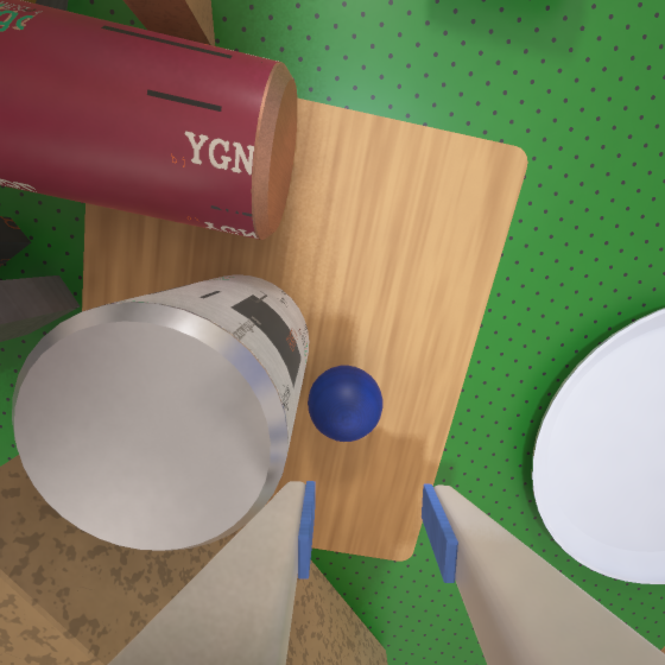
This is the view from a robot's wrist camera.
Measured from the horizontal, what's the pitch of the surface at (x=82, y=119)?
Around 14 deg
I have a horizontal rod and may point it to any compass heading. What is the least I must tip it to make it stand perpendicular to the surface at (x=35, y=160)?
Around 47 deg
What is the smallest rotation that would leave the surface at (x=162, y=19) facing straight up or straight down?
Around 90 deg
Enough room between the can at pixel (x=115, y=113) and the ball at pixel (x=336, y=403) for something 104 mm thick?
No
